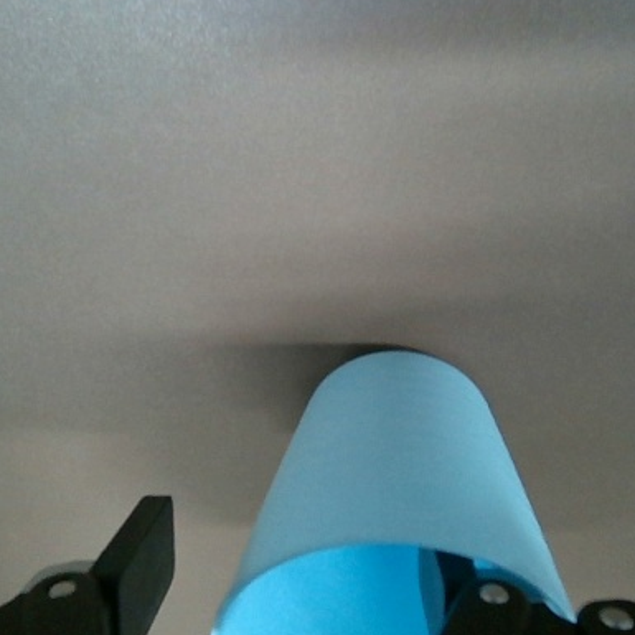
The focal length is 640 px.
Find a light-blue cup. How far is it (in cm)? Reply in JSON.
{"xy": [398, 470], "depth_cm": 12.9}
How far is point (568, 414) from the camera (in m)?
0.195
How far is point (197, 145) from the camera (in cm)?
16.6
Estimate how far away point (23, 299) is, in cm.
19.3
